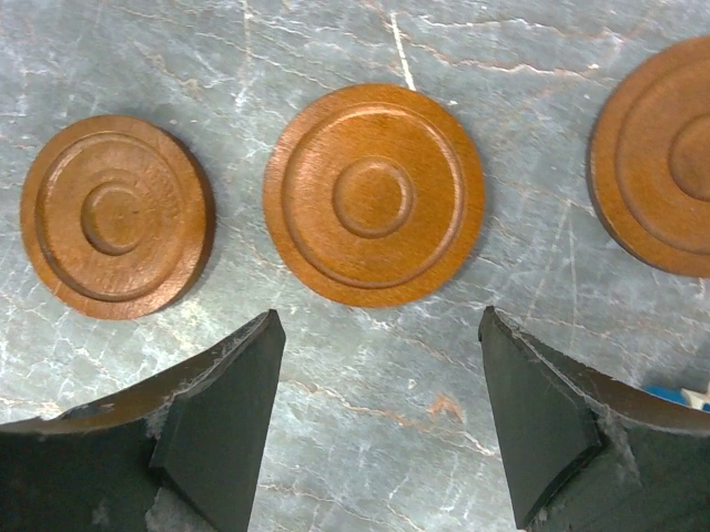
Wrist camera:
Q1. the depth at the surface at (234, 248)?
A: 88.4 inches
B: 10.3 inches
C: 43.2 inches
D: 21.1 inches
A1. B

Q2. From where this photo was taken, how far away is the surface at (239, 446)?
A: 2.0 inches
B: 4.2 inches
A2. B

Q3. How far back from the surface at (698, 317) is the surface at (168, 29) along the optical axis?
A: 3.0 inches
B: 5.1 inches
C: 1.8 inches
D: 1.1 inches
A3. C

